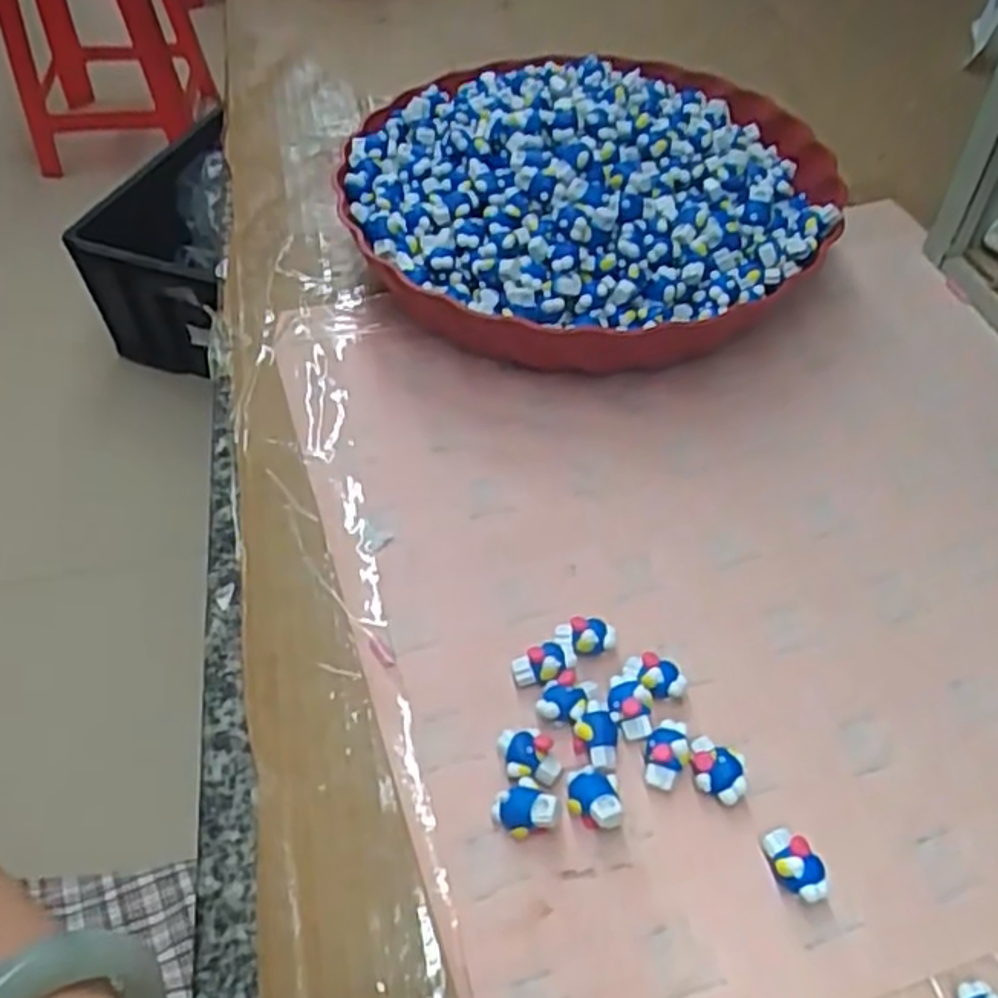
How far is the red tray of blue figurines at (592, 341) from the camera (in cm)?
44.5
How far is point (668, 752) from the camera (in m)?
0.282
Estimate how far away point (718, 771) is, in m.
0.278
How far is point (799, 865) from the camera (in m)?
0.261
